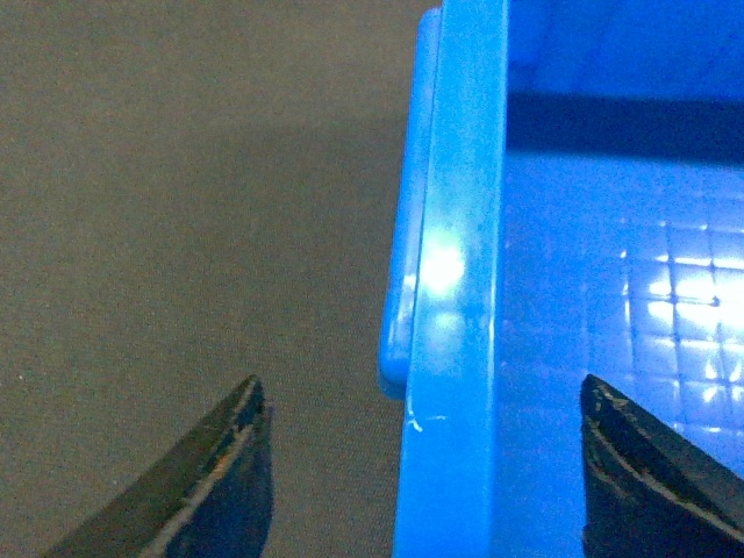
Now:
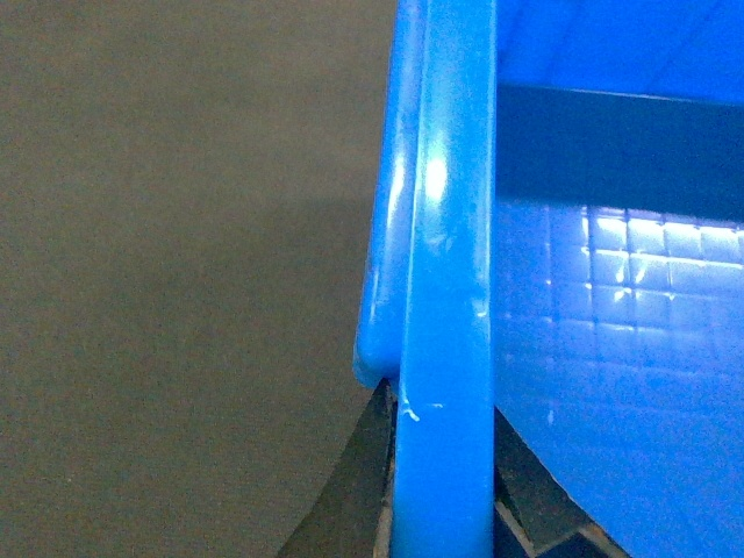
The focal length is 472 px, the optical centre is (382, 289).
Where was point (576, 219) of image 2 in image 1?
out of view
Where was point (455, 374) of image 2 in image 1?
moved
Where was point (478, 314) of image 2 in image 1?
moved
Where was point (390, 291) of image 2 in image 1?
moved
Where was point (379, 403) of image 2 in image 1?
on the gripper
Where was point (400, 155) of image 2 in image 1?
moved
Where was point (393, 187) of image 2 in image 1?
moved
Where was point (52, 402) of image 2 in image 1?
[74, 383]
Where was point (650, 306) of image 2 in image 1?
out of view
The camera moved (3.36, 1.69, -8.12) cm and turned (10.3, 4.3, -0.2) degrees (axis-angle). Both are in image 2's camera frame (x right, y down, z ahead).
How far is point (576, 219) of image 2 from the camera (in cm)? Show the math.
In image 1: out of view, so can't triangulate
Depth by eye: about 27.4 cm
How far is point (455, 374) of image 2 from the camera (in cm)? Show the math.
In image 1: it moved, so can't triangulate
Depth by eye: about 7.4 cm
